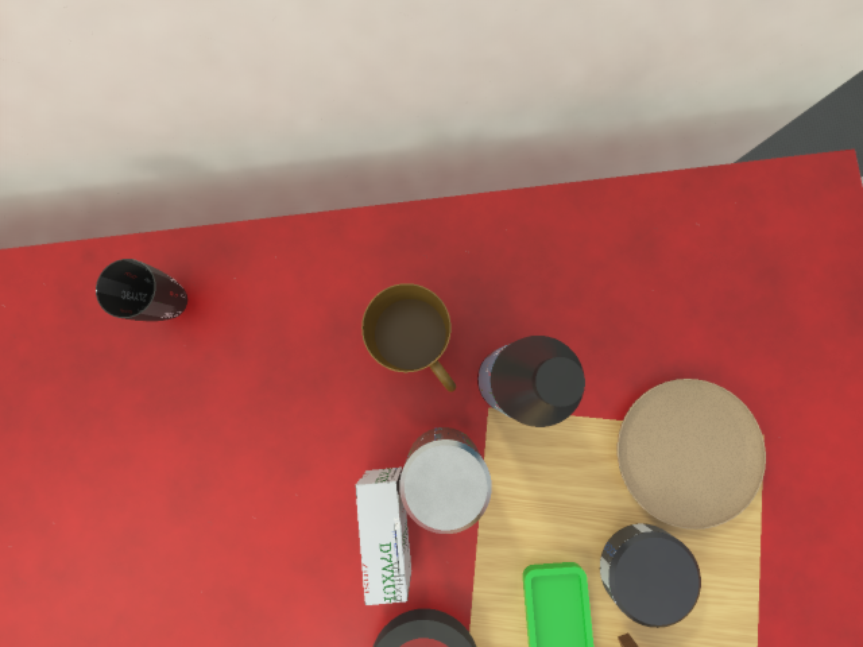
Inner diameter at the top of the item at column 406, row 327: 8 centimeters
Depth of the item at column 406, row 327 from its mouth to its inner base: 7 centimeters
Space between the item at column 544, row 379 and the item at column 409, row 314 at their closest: 2 centimeters
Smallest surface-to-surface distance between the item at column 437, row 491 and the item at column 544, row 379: 4 centimeters
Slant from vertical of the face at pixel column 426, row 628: 90 degrees
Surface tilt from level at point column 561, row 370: 0 degrees
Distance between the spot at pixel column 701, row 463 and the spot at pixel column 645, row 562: 12 centimeters
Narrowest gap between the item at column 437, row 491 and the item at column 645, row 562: 14 centimeters
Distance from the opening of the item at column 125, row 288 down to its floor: 7 centimeters
